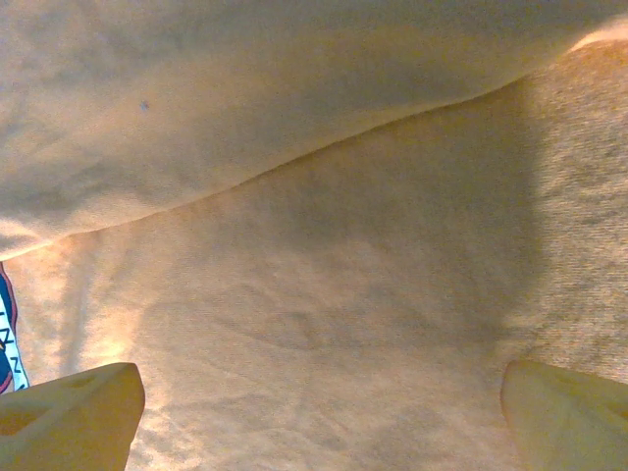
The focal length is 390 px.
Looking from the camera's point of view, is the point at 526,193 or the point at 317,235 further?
the point at 317,235

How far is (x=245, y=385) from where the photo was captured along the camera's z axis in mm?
141

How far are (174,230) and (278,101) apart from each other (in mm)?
62

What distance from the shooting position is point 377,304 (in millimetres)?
112

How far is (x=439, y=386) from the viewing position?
0.357ft

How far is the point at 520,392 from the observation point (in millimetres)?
86

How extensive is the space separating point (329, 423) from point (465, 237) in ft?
0.252

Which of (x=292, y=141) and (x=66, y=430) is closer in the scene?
(x=66, y=430)

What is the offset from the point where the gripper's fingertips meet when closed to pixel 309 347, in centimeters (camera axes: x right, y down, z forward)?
(-0.3, 0.1, 3.2)

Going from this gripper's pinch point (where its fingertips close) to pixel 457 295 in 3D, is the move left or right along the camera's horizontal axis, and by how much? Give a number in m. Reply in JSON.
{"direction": "right", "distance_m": 0.036}

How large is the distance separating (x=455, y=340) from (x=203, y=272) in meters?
0.087

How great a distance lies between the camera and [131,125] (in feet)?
0.456

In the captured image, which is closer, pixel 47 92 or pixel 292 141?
pixel 292 141

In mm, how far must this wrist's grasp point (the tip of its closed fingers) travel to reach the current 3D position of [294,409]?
48

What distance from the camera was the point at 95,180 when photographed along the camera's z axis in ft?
0.502

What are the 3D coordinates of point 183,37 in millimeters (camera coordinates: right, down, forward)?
(-43, -65, 122)

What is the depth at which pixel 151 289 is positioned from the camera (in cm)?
15.2

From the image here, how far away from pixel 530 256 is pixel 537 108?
3.4 centimetres

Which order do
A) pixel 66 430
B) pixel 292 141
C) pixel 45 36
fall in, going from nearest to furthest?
pixel 66 430, pixel 292 141, pixel 45 36

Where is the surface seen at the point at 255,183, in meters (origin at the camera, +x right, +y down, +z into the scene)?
(-0.019, -0.018, 0.122)

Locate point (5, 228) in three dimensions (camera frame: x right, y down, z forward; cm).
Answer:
(-15.3, -0.6, 18.8)

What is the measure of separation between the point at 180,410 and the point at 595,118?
0.171 meters

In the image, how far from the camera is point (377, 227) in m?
0.107

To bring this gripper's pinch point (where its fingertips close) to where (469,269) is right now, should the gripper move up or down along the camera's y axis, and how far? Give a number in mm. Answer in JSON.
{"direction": "up", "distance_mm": 27}

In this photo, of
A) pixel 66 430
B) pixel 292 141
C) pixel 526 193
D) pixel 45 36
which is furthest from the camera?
pixel 45 36

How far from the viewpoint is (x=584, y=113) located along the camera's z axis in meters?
0.083

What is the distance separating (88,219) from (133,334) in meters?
0.052
